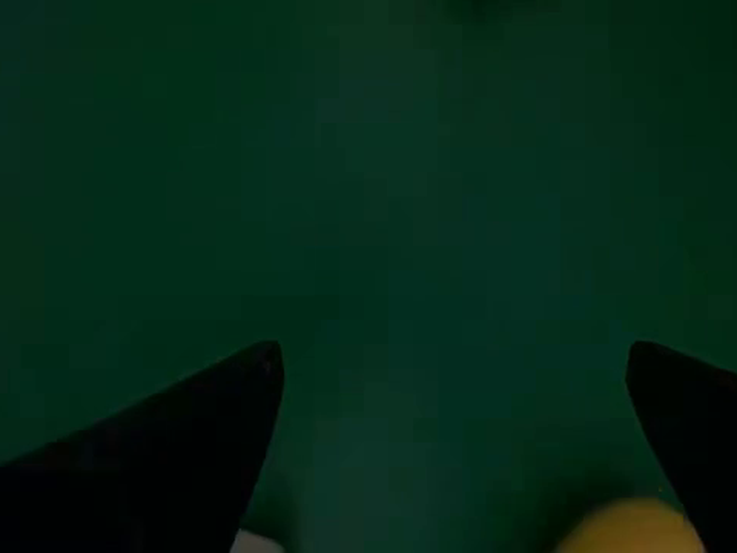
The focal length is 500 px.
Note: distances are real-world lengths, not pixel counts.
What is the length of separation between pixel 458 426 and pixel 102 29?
0.714ft

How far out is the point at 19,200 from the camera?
0.202 m

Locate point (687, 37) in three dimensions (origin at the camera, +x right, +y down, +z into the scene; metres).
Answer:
(0.154, -0.116, 0.225)

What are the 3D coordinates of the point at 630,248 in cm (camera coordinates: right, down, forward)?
(12.4, -1.4, 22.6)

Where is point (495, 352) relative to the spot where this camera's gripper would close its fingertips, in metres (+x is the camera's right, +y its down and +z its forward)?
(0.037, 0.014, 0.113)

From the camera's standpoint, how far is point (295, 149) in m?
0.211

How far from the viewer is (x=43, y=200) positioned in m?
0.203

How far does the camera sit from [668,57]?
0.225 metres

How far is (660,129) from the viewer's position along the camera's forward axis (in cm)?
22.5

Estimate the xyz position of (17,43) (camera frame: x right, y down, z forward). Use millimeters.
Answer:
(-132, -88, 201)

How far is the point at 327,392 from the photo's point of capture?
0.215 metres

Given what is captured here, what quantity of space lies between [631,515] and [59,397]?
9.39 inches

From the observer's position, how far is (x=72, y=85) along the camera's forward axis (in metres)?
0.203

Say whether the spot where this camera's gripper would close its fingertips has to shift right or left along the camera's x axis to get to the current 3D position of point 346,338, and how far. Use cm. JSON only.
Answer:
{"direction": "left", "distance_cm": 3.0}

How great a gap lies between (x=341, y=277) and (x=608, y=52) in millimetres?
162

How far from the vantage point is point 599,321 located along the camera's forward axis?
225mm

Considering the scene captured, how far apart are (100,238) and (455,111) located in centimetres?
15.4

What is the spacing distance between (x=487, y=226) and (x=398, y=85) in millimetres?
72

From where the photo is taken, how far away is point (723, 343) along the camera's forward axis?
0.759 ft

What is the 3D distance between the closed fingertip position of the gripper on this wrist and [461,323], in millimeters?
113

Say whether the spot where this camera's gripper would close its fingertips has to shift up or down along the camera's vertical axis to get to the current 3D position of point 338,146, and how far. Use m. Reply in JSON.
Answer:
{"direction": "up", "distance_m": 0.075}

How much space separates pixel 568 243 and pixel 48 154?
0.218 meters
